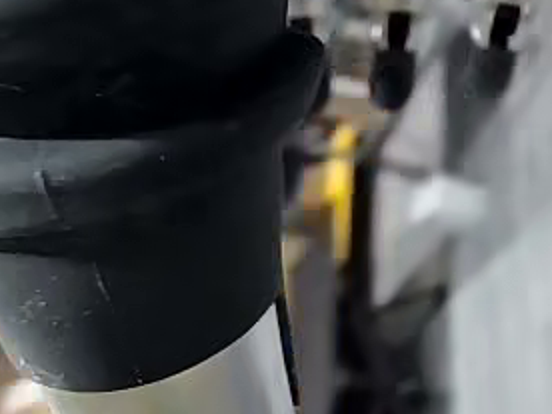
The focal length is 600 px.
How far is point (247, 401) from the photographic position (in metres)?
0.069

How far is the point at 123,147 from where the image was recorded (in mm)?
54

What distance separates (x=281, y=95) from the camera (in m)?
0.062

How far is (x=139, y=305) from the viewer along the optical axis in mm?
61

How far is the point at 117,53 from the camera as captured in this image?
52mm

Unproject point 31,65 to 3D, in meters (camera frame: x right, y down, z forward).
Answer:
(-0.020, -0.011, 0.050)

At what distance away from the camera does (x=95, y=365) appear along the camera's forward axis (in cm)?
6.3

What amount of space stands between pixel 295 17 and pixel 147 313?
79mm

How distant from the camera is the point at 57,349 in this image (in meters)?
0.063

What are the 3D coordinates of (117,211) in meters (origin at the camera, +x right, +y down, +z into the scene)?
(-0.014, 0.000, 0.055)

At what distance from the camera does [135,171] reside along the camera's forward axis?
2.14 inches

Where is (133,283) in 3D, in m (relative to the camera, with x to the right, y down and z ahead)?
(-0.014, 0.007, 0.059)

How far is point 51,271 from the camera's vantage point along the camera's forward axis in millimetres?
59
